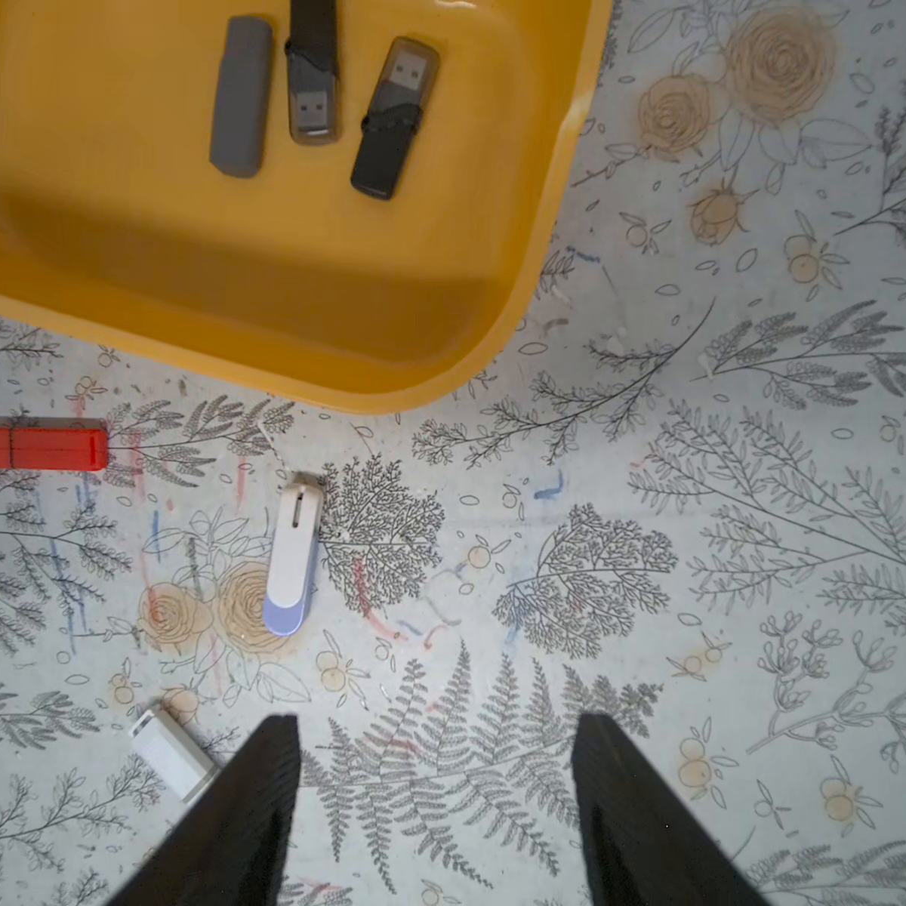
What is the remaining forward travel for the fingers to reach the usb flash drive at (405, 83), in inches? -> about 7 in
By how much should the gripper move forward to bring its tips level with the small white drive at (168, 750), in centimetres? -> about 8 cm
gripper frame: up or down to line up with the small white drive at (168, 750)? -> down
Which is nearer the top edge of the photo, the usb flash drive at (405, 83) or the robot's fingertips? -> the usb flash drive at (405, 83)
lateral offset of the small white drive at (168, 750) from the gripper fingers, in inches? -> left by 5 in
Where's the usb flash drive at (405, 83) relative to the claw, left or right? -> left
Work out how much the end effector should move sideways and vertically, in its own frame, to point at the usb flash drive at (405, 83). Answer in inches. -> left by 1 in / up by 5 in
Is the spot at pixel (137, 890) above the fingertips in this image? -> no
